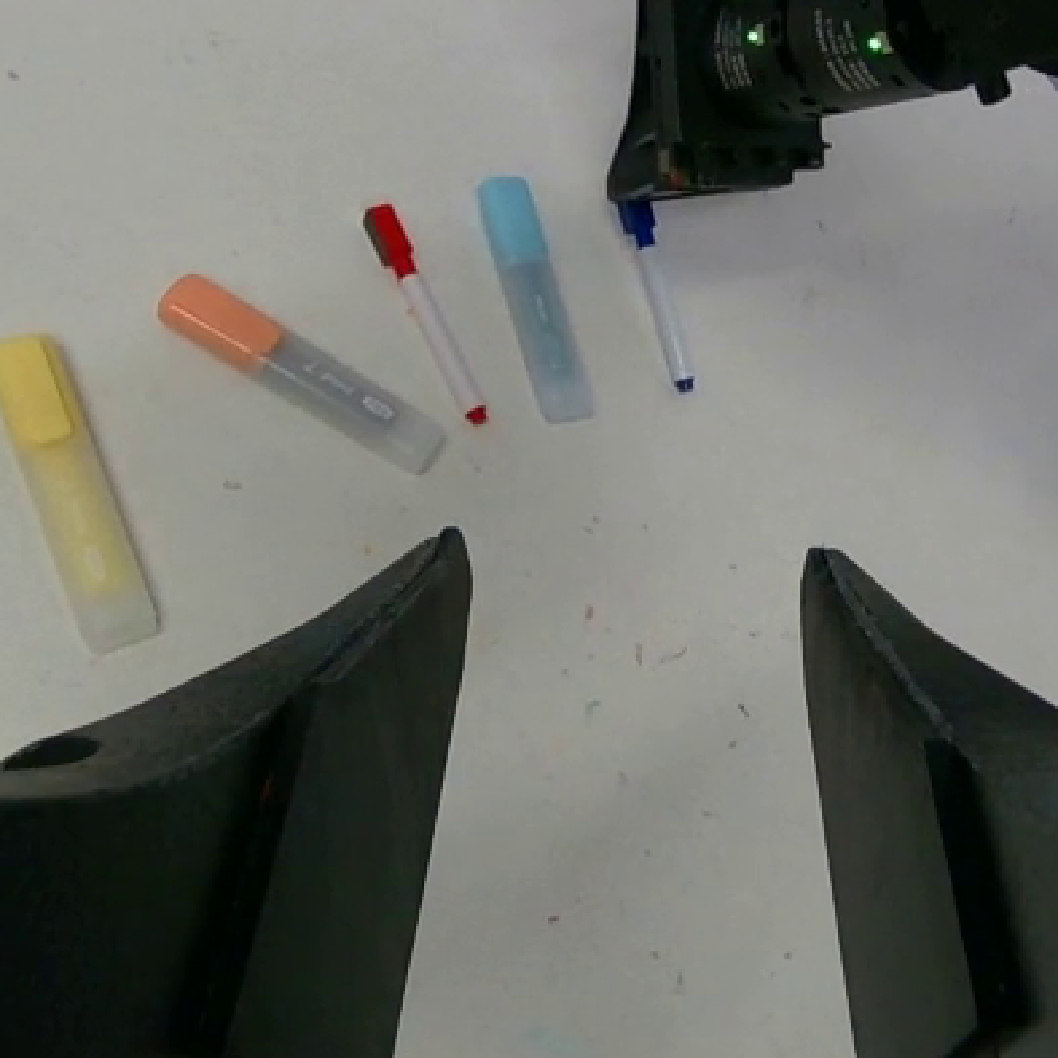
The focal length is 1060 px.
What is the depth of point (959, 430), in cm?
56.6
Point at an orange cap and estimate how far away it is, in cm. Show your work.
Pixel: (194, 307)
Opposite edges: (169, 290), (270, 353)
Span in pixels = sqrt((270 - 169)^2 + (353 - 290)^2) = 119 px
True span: about 4.4 cm
Depth = focal length * true span / span in pixels = 1060 * 4.4 / 119 = 39.2 cm
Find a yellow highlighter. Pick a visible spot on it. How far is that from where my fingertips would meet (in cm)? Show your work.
Where the fingertips would meet: pixel (636, 567), depth: about 14.9 cm
Yellow highlighter: pixel (28, 374), depth: about 36.7 cm
Ahead = object depth - fingertip depth = 36.7 - 14.9 = 21.8 cm
Right of the fingertips: about -22.3 cm
Down from the fingertips: about -4.1 cm
Distance = sqrt(ahead^2 + right^2 + down^2) = sqrt(21.8^2 + (-22.3)^2 + (-4.1)^2) = 31.5 cm
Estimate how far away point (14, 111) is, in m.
0.415
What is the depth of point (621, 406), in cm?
48.3
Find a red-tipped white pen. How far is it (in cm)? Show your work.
Pixel: (393, 245)
Opposite edges: (373, 207), (481, 423)
Span in pixels = sqrt((481 - 373)^2 + (423 - 207)^2) = 241 px
True span: about 10.6 cm
Depth = focal length * true span / span in pixels = 1060 * 10.6 / 241 = 46.6 cm
